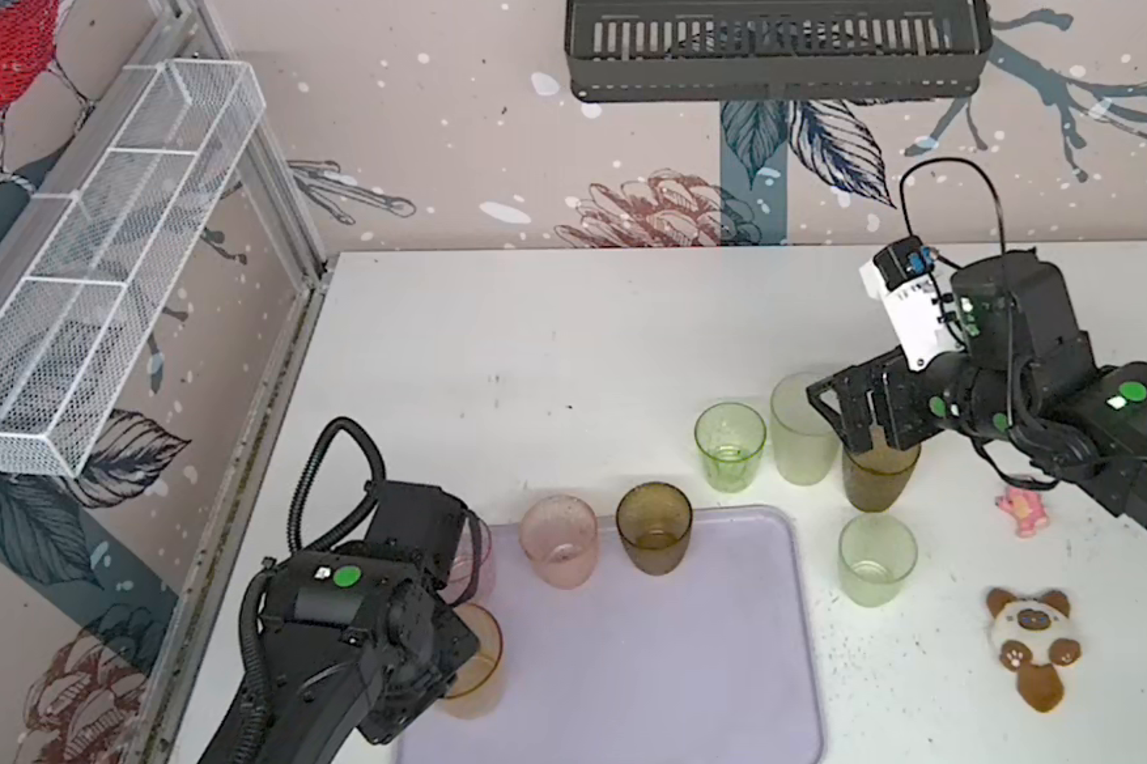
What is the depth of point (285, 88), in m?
1.075
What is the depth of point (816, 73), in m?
1.061
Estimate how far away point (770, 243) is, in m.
1.263
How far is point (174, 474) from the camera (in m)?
0.984
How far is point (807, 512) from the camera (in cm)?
99.2
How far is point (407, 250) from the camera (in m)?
1.251
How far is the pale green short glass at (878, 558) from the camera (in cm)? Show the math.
Actual size ≈ 9.4 cm
Edges: (878, 510), (878, 607)
Size in the image = 607 - 510 = 97 px
Focal length ≈ 950 px
Depth = focal length × actual size / size in the image = 950 × 9.4 / 97 = 92.1 cm
